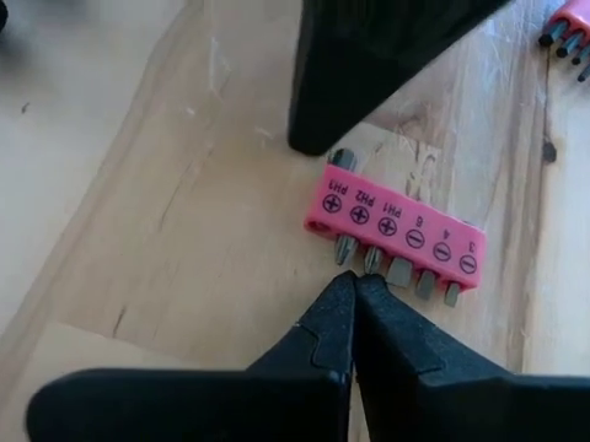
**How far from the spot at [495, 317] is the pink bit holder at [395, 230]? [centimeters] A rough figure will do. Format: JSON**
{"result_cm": 4}

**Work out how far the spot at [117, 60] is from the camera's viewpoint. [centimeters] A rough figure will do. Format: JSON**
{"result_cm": 11}

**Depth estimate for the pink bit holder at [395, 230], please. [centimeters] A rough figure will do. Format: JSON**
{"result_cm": 10}

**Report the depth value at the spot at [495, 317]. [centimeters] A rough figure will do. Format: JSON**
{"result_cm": 11}

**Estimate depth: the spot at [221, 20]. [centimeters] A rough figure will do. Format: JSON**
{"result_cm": 12}

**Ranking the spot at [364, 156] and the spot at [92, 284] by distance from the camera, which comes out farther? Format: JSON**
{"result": "spot at [364, 156]"}

